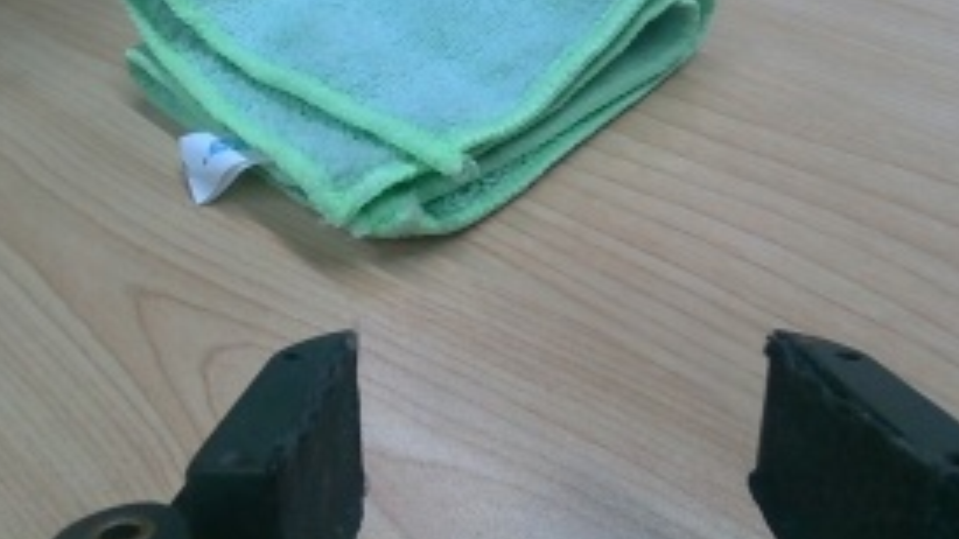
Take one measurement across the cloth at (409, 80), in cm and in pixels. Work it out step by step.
Physical size: about 15.1 cm
Edge pixels: (134, 80), (666, 80)
Size in the image = 666 - 134 = 532 px
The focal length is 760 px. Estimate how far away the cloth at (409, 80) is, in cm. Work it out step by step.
Depth = focal length * physical size / size in the image = 760 * 15.1 / 532 = 21.6 cm
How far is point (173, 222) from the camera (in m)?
0.189
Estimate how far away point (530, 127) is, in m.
0.182
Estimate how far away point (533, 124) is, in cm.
18.1
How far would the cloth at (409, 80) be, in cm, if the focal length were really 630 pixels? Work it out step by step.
Depth = focal length * physical size / size in the image = 630 * 15.1 / 532 = 17.9 cm
